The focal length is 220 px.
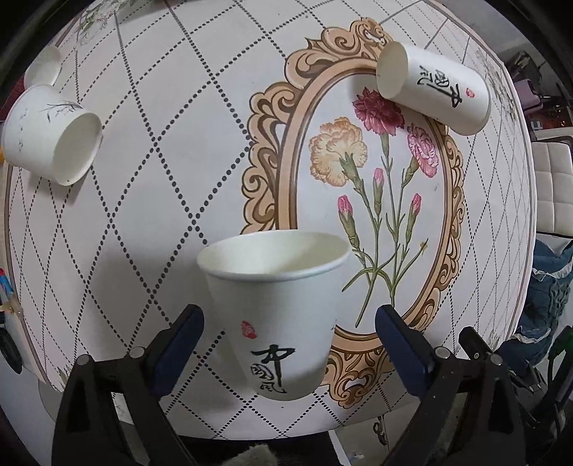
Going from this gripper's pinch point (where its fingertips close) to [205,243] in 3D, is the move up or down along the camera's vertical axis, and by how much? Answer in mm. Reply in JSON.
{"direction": "up", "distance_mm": 35}

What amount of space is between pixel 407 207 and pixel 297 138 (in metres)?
0.102

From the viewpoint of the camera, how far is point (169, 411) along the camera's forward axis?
14.7cm

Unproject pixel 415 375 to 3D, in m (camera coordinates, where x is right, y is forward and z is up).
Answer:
(0.050, 0.064, -0.052)

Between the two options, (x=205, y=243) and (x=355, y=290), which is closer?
(x=205, y=243)

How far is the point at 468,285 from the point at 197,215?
0.939 feet

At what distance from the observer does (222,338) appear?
14.7cm

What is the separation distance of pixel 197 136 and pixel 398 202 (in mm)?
156

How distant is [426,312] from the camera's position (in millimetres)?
180

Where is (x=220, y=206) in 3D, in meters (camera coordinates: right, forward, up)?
(-0.043, 0.135, 0.024)

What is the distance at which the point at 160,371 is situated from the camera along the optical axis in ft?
0.204

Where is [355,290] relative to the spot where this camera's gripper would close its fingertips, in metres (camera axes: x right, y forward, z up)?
(0.051, 0.029, -0.001)

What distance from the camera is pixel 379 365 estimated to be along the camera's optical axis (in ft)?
0.583

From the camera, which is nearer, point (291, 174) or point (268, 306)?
point (268, 306)

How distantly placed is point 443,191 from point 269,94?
173mm

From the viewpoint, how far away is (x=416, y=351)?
6.9cm

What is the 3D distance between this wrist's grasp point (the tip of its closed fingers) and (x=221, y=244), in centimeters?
5.3

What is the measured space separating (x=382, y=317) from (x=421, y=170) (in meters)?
0.134

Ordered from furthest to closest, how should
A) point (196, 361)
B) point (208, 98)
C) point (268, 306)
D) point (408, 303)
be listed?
point (408, 303) → point (196, 361) → point (208, 98) → point (268, 306)

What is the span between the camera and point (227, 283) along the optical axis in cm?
8.0

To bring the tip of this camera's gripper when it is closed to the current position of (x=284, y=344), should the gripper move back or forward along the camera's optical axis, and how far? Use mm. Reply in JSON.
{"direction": "back", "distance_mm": 45}

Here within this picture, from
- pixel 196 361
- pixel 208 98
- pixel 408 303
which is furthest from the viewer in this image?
pixel 408 303

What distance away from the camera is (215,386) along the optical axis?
0.494 feet

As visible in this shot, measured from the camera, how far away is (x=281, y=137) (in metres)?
0.135

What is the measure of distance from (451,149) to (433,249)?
0.349 ft

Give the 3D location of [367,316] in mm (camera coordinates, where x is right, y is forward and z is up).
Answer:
(66, 166, -60)
